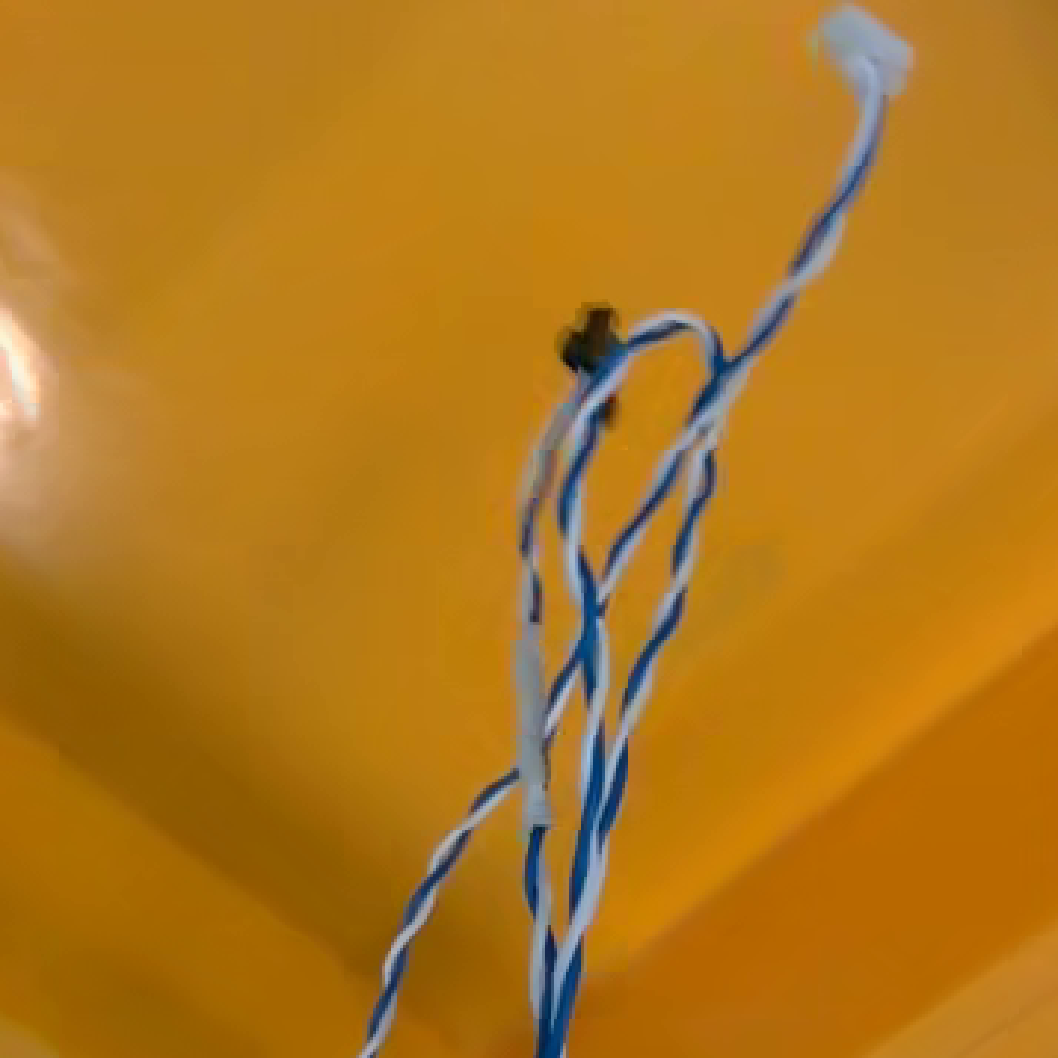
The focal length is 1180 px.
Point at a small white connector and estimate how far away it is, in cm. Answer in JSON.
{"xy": [846, 34], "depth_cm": 22.5}
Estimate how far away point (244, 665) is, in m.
0.27
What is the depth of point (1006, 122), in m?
0.23
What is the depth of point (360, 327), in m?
0.24
